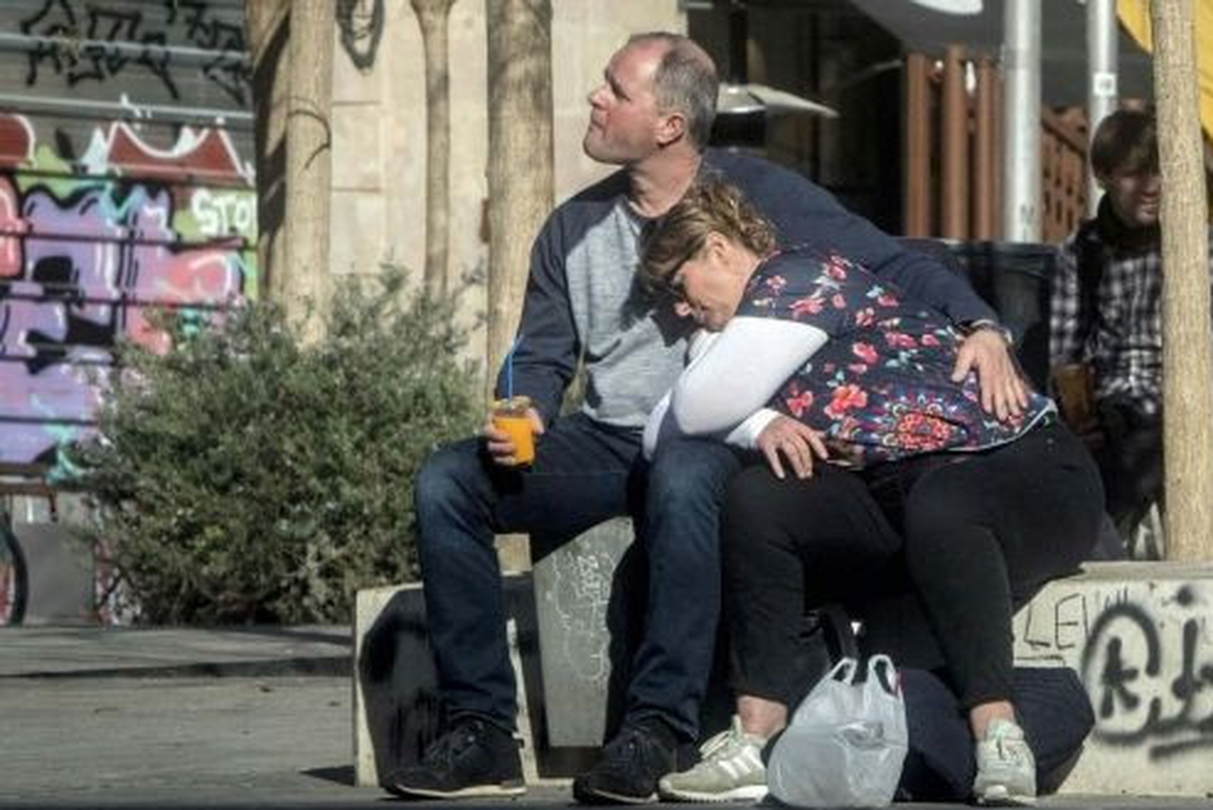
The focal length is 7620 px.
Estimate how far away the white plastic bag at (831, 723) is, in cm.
1393.7
